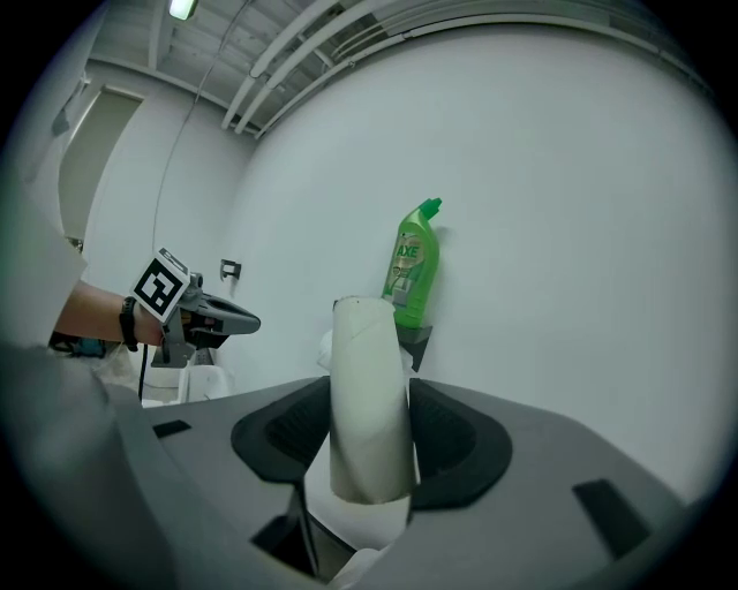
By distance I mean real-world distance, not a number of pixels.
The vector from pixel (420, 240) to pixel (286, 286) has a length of 0.50 m.
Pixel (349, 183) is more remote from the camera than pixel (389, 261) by 0.10 m.
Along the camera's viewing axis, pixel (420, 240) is 0.28 m out.
